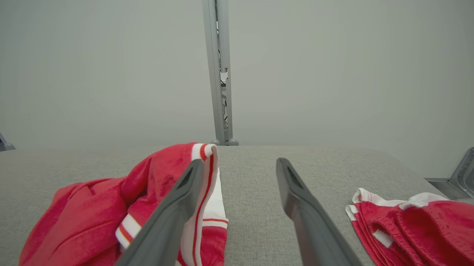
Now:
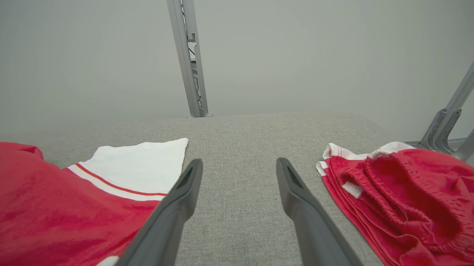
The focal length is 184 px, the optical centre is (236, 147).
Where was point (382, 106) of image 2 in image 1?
[409, 141]
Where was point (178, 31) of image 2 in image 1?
[213, 65]
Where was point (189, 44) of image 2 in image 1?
[222, 76]
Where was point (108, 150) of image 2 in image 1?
hidden
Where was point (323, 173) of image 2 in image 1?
[353, 218]
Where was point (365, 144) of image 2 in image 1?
[394, 187]
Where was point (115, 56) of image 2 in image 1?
[154, 84]
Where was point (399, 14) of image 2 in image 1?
[425, 54]
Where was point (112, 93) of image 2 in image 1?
[147, 116]
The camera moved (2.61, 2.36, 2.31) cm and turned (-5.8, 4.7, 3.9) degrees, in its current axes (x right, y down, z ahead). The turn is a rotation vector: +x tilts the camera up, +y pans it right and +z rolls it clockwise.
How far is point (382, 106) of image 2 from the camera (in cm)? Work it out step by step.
In image 1: (409, 141)
Lens distortion: small
Corrected for the turn = (409, 141) rotated by (5.8, -4.7, -3.9) degrees = (383, 113)
Disparity in y = 113 − 106 = 7 px, too small to triangulate
Depth by eye ≈ 70.4 cm
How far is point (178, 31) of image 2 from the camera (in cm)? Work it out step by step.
In image 1: (213, 65)
Lens distortion: small
Corrected for the turn = (213, 65) rotated by (5.8, -4.7, -3.9) degrees = (189, 42)
Disparity in x = 189 − 178 = 11 px
Pixels from centre = 189 − 236 = -47 px
Depth = (focal length × move right − pixels from centre × move ahead) / disparity = (184 × 2.61 − (-47) × 2.31) / 11 = (480.24 − (-108.57)) / 11 = 588.81 / 11 = 53.5 cm
